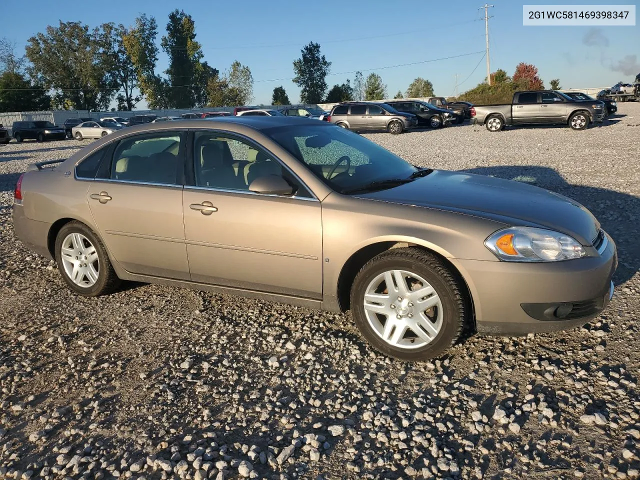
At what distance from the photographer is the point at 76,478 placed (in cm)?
247

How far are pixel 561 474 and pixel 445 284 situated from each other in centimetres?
122

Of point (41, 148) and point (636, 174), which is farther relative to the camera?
point (41, 148)

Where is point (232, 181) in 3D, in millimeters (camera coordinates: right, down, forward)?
(-697, -463, 4047)

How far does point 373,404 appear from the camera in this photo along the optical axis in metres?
2.96

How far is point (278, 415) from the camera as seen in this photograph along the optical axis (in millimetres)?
2916

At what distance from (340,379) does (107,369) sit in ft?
5.34

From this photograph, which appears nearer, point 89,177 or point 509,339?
point 509,339

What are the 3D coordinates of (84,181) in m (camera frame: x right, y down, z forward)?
(-2.17, -0.54, 4.70)

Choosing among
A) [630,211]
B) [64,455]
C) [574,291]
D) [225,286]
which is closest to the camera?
[64,455]

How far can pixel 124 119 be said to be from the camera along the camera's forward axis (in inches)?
1513

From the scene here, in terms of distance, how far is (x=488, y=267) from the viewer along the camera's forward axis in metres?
3.15

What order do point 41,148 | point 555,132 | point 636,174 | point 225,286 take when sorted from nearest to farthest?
point 225,286, point 636,174, point 555,132, point 41,148

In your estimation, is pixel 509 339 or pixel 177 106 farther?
pixel 177 106

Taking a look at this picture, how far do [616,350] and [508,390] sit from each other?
0.96m

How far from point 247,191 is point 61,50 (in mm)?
78540

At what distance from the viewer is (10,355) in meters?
3.80

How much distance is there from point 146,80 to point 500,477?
78082mm

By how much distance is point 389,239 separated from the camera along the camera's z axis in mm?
3383

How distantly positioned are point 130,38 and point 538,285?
7796 cm

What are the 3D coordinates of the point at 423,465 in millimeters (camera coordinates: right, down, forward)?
(500, 1088, 2455)

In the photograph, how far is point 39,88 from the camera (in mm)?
67438

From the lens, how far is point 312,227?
3600 mm
